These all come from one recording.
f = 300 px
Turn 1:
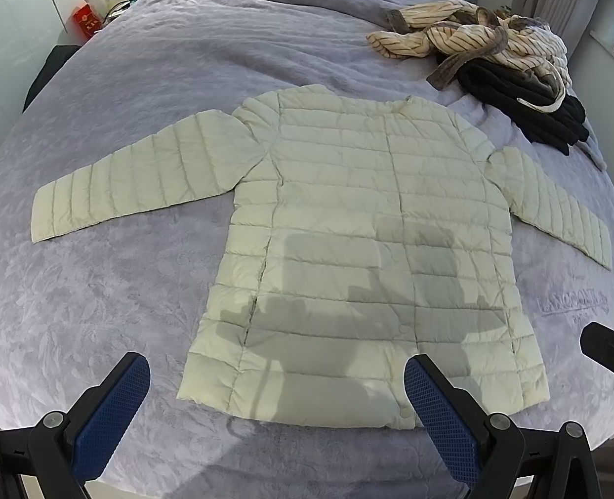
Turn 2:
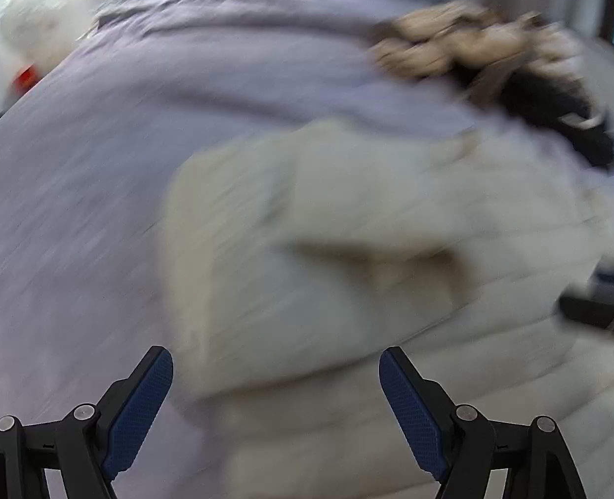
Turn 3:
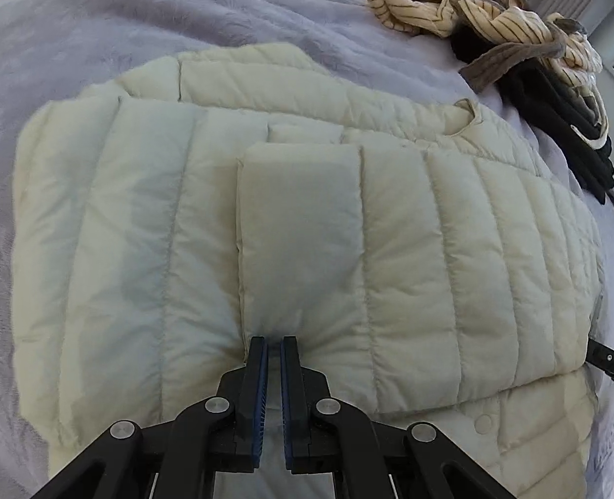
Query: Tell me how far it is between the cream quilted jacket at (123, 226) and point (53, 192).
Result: roughly 38 mm
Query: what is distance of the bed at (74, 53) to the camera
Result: roughly 176 mm
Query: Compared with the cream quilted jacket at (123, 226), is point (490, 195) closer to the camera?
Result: no
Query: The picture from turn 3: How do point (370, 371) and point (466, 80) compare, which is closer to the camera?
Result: point (370, 371)
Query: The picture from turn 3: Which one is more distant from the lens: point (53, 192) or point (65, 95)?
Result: point (65, 95)
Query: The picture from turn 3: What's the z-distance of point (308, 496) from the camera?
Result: roughly 89 mm
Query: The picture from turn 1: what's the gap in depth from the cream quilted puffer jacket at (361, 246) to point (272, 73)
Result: roughly 212 mm
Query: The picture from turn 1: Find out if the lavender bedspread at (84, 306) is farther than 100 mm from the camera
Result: yes
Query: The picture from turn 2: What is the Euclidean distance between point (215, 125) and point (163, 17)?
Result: roughly 875 mm
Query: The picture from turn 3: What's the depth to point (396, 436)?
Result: roughly 68 mm
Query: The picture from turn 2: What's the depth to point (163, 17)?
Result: roughly 761 mm
